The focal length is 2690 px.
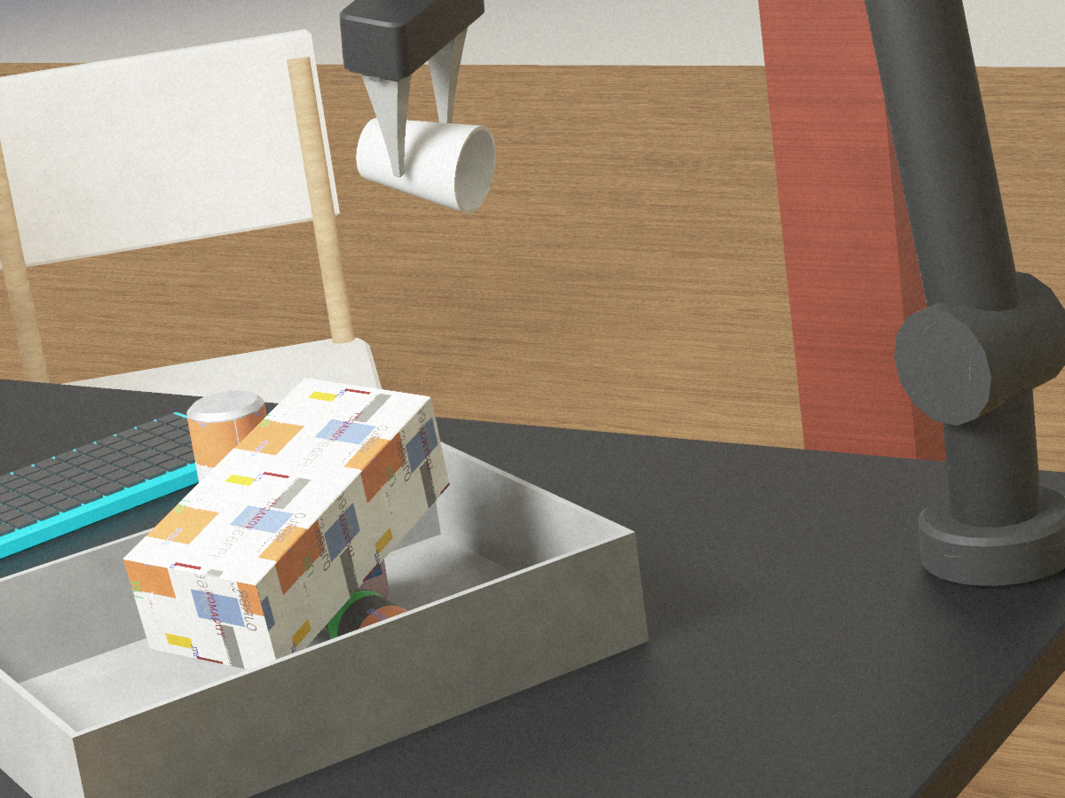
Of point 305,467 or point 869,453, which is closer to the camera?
point 305,467

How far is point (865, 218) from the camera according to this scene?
9.220 feet

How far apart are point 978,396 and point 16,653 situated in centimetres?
64.0

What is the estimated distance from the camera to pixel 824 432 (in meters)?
2.93

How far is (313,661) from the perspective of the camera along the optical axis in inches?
61.87

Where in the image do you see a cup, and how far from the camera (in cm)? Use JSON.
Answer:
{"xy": [434, 162], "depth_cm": 201.4}

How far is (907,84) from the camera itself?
64.47 inches

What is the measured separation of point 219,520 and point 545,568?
20.0 cm

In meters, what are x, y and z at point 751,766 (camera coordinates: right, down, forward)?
(0.124, 0.208, 1.523)

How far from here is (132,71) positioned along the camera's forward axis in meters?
3.21

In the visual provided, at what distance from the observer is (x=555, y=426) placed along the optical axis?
14.151 ft

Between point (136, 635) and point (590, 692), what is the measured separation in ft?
1.11

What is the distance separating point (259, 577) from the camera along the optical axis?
5.136 feet

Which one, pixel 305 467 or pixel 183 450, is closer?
pixel 305 467

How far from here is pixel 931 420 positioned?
9.539ft

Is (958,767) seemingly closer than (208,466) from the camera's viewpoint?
Yes

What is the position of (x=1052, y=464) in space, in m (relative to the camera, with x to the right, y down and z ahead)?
(0.750, 0.094, 3.888)

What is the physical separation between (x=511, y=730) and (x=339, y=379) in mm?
1633
